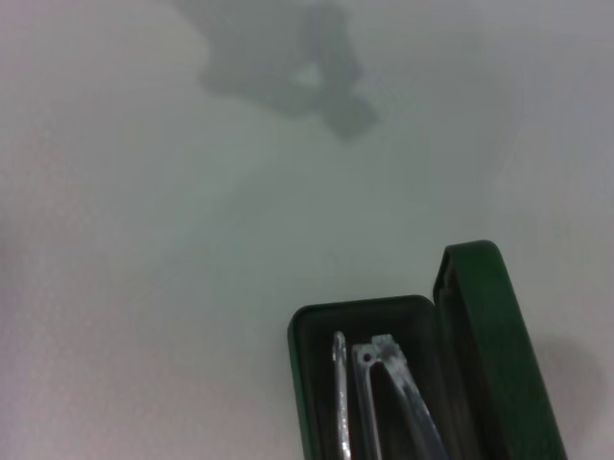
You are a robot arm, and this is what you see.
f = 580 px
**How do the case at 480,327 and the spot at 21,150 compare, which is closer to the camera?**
The case at 480,327

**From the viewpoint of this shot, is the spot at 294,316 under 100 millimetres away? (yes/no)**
No

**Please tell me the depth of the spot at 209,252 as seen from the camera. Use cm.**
25.0 centimetres

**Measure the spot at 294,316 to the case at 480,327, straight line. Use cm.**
8.6 centimetres

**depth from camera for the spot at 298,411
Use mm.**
225 millimetres

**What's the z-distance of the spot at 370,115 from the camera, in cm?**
29.7 centimetres

